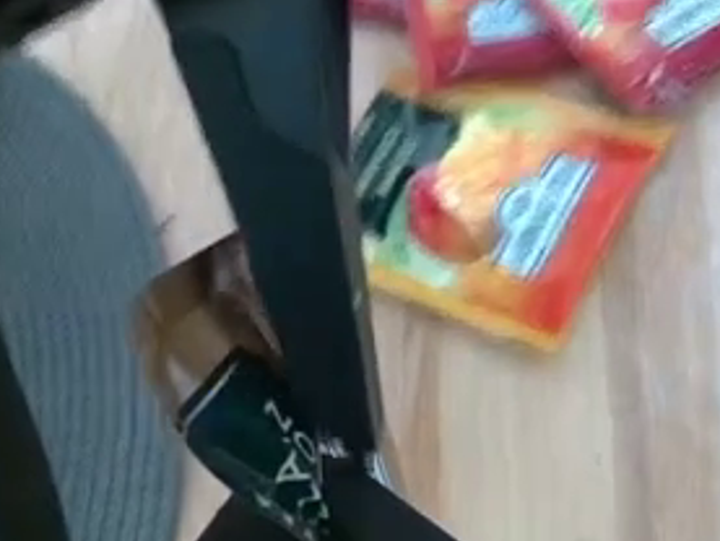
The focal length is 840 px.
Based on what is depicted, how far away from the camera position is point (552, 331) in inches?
8.18

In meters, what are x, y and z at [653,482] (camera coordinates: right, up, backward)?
(0.063, -0.046, -0.193)

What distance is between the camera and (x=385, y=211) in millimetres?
231

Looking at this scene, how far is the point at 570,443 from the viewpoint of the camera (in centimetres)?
20.0

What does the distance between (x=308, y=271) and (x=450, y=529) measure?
12.8 centimetres

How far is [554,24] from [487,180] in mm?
45

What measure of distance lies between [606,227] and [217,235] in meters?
0.104

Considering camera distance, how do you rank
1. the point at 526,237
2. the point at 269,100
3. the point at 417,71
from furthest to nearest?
the point at 417,71 > the point at 526,237 > the point at 269,100

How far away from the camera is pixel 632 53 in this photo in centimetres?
22.6

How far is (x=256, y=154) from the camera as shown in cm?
8.5

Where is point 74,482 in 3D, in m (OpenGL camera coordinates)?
(-0.079, -0.059, -0.222)

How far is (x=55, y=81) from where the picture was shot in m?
0.282

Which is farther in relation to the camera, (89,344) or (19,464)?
(89,344)

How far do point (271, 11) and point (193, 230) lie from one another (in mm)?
169

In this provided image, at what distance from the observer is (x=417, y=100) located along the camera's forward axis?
0.244 metres

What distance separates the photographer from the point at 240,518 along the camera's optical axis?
0.083 m

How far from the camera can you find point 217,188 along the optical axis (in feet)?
0.824

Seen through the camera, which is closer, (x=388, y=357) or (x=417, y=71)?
(x=388, y=357)

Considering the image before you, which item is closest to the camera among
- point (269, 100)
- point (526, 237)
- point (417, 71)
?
point (269, 100)

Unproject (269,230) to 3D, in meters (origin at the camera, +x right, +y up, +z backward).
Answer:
(-0.010, 0.004, -0.086)

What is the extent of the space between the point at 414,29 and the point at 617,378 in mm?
111

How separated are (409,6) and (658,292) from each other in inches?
4.16

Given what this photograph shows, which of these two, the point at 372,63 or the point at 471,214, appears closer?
the point at 471,214
